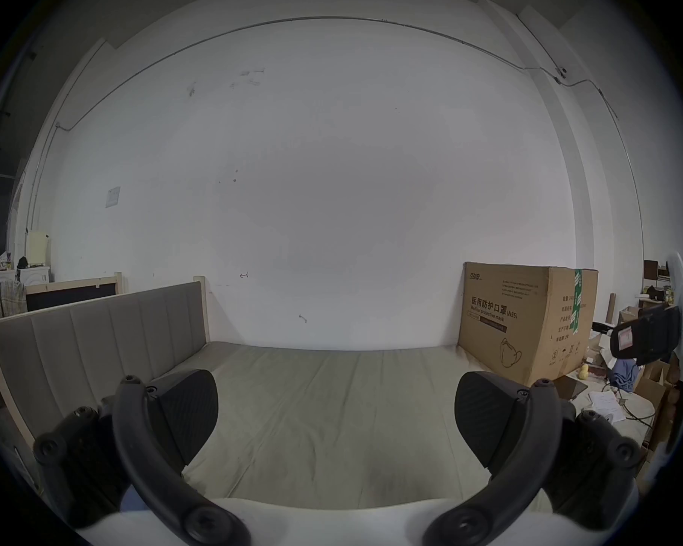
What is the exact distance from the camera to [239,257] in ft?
3.591

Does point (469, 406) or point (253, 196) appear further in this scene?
point (253, 196)

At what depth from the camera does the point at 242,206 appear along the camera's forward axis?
1075 mm

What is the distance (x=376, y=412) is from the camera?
594 mm

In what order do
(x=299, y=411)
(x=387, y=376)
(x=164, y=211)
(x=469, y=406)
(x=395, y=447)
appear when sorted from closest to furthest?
1. (x=469, y=406)
2. (x=395, y=447)
3. (x=299, y=411)
4. (x=387, y=376)
5. (x=164, y=211)

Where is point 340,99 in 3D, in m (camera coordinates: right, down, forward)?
(-0.002, -1.087, 1.051)

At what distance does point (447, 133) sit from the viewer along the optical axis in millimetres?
1077

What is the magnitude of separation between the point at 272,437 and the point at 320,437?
13.3 centimetres

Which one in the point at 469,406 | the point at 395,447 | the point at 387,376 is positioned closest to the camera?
the point at 469,406

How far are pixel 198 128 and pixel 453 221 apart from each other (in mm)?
1755

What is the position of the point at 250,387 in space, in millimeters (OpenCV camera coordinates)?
(-343, 435, 690)

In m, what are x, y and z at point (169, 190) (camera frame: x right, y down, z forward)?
(-1.131, -0.539, 1.037)

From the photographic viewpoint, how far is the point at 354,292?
3.701ft

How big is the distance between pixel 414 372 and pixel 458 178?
43.74 inches

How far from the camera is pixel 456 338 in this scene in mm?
1166

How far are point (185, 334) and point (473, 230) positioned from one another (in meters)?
1.693

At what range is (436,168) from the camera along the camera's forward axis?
3.585 ft

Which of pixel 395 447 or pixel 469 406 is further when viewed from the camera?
pixel 395 447

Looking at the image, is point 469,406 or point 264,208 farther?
point 264,208

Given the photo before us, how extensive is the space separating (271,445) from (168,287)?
0.809 m

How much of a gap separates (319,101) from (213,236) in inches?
41.29

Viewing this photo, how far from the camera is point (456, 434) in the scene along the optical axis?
44.3 centimetres

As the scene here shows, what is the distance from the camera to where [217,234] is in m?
1.078
